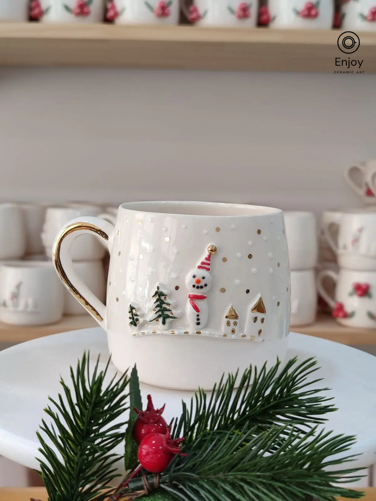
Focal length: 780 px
How long is the mug handle at pixel (67, 262) in reality?
A: 115 millimetres
B: 62 millimetres
=> B
So which is larger, the mug rim at pixel (197, 205) or else the raised clay relief scene at pixel (197, 310)?
A: the raised clay relief scene
B: the mug rim
=> B
Any idea how wide the mug handle at pixel (67, 262) is?
A: 31 millimetres
B: 15 millimetres
=> A
